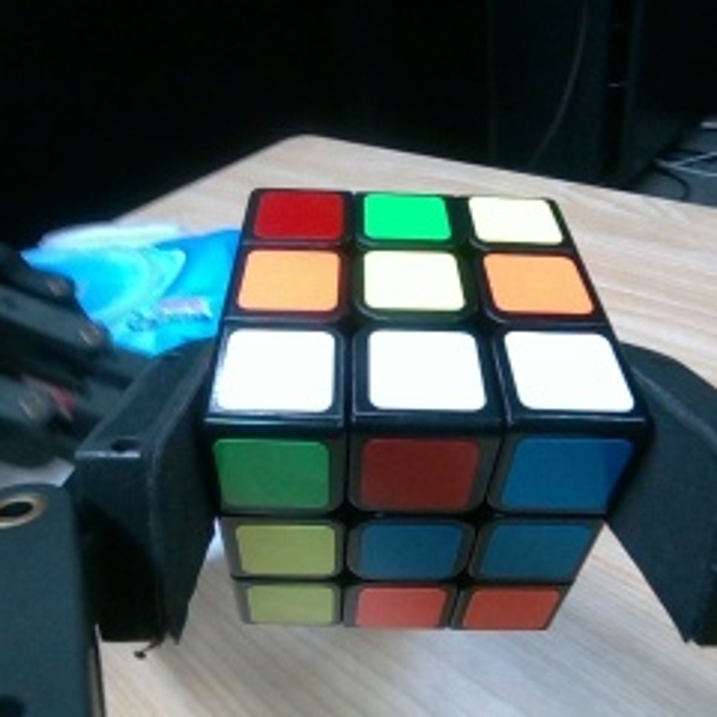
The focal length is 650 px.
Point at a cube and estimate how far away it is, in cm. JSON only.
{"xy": [413, 404], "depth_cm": 7.1}
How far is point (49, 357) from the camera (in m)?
0.168
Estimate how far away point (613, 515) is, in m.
0.088
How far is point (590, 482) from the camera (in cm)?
8.2
